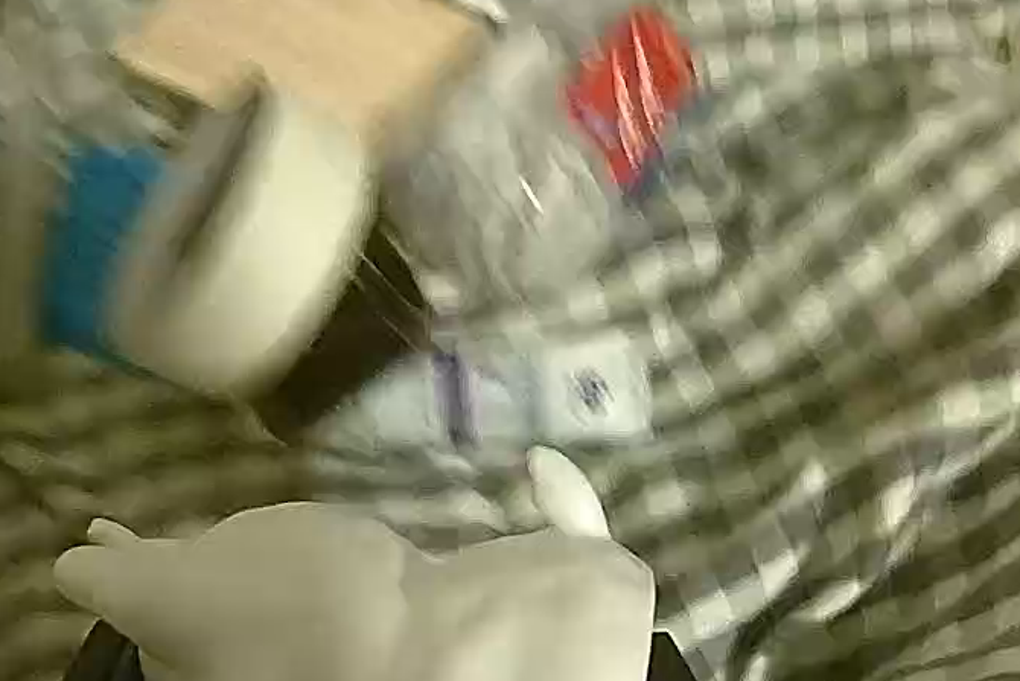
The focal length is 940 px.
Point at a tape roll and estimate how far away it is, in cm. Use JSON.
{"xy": [245, 241], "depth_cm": 21.5}
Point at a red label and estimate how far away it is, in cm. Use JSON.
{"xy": [626, 90], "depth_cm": 26.6}
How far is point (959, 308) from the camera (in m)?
0.206
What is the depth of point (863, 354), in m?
0.221
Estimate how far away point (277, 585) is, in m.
0.106
